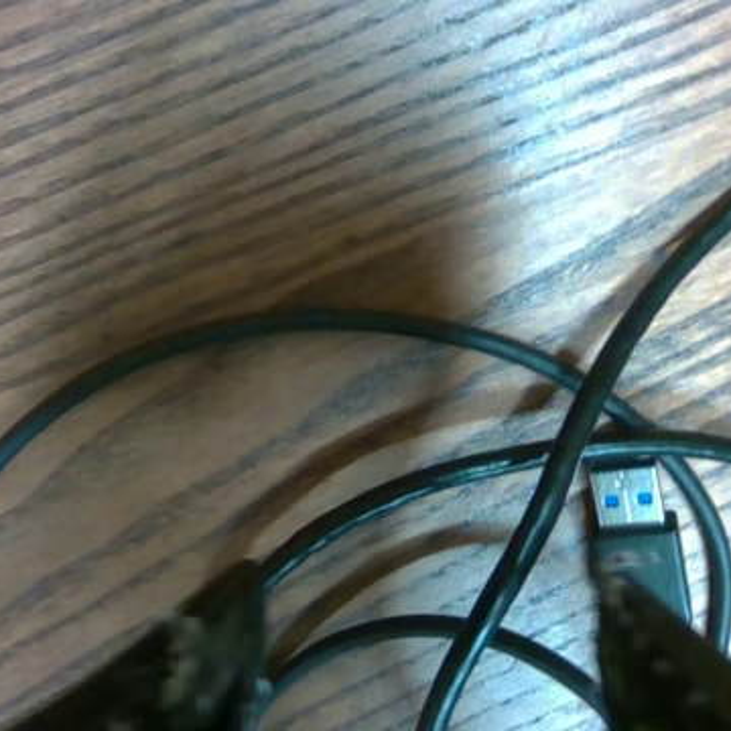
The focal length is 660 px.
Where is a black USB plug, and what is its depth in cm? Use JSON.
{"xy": [634, 541], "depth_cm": 12.3}
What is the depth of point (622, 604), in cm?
8.3
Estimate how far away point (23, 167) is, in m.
0.108
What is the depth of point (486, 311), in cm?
11.8
